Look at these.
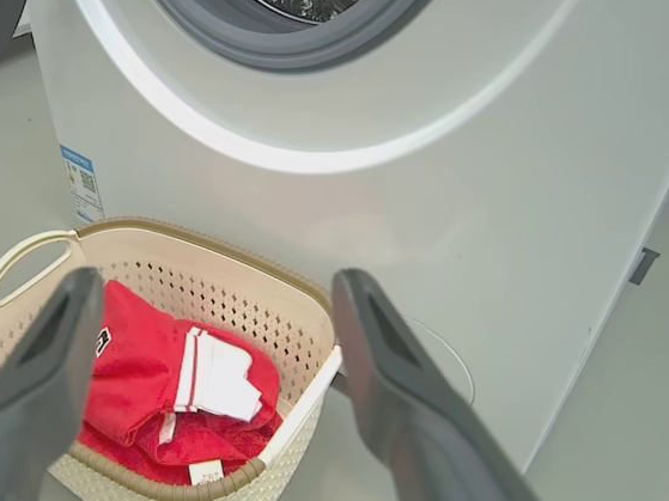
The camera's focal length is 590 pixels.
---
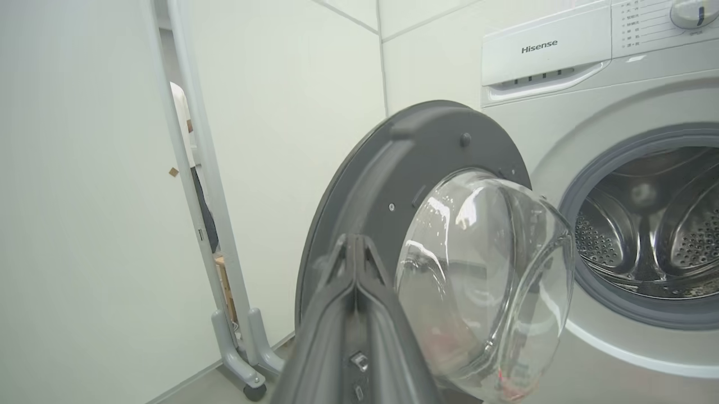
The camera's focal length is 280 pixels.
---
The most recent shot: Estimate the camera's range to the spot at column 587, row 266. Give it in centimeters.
47.7
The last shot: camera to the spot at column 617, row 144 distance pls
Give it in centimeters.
42.7
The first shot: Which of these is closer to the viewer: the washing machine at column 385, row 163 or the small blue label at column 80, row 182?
washing machine
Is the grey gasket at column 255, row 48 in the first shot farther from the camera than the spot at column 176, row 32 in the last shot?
no
